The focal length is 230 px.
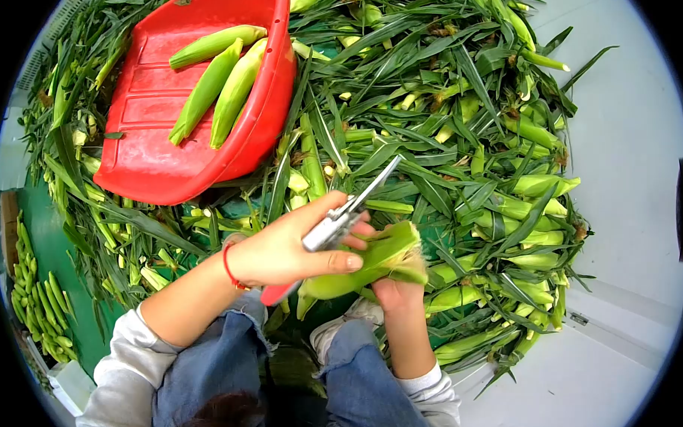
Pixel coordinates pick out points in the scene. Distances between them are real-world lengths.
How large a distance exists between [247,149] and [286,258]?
0.23 metres

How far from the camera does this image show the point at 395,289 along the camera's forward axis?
0.29m

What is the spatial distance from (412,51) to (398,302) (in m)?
0.43

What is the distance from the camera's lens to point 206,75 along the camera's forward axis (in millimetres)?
334

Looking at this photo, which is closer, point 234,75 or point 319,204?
point 319,204

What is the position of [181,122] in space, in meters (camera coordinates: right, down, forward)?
(-0.311, -0.175, 0.341)

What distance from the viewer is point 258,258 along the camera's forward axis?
0.596 feet

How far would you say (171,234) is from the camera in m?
0.40

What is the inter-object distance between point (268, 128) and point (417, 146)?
0.968ft

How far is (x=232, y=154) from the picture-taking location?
0.817 feet

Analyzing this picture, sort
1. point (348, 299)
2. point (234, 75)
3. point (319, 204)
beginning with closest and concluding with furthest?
point (319, 204), point (234, 75), point (348, 299)

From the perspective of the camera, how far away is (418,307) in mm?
280

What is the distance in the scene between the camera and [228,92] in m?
0.34

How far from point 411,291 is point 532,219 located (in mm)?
429

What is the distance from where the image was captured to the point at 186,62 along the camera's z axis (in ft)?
1.11

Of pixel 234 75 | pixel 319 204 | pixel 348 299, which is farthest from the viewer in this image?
pixel 348 299

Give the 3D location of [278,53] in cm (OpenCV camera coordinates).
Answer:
(-8.1, -20.5, 23.5)

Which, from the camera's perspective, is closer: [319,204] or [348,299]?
[319,204]

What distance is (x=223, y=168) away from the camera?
0.25 meters

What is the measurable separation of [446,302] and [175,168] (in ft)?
2.35

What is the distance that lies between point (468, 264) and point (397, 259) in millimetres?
395

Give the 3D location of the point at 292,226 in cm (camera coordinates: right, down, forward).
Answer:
(-4.2, 1.1, 19.7)
